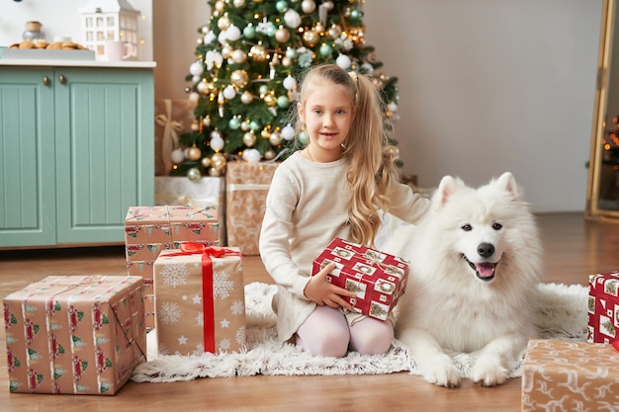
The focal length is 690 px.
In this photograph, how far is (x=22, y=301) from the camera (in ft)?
5.61

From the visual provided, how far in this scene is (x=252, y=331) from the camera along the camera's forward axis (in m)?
2.23

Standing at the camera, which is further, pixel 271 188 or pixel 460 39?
pixel 460 39

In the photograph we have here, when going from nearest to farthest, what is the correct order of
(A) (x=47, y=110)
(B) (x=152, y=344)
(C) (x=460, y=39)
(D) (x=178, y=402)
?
(D) (x=178, y=402) < (B) (x=152, y=344) < (A) (x=47, y=110) < (C) (x=460, y=39)

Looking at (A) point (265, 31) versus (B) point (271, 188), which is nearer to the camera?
(B) point (271, 188)

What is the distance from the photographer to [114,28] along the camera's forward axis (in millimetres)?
3768

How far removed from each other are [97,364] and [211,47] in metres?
2.55

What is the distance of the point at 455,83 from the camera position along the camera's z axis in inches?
203

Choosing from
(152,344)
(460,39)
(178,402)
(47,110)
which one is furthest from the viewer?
(460,39)

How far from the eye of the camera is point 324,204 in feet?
7.36

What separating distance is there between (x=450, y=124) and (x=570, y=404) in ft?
12.7

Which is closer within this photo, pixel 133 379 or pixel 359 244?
pixel 133 379

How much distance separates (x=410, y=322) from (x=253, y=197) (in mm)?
1789

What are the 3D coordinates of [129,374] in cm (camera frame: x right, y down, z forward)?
(-48, 45, 184)

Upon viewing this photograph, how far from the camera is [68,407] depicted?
167cm

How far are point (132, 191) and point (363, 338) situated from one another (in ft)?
6.40

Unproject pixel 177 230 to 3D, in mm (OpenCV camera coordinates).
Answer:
(-431, 81, 2252)

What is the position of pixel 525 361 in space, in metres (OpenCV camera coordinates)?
(0.48, 0.35, 1.54)

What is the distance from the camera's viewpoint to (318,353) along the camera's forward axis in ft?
6.59

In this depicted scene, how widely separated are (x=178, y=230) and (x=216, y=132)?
1687 millimetres

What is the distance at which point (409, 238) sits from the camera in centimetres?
230

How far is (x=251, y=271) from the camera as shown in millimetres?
3307

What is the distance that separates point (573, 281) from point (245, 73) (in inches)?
77.4
